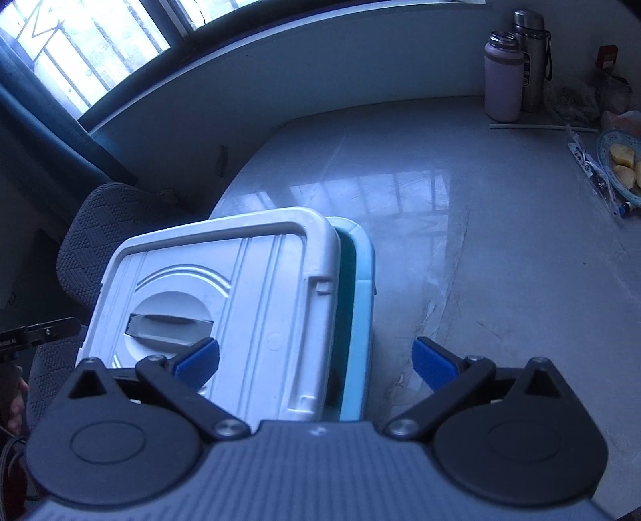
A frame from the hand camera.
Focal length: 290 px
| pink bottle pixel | [503, 80] |
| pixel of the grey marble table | [461, 241] |
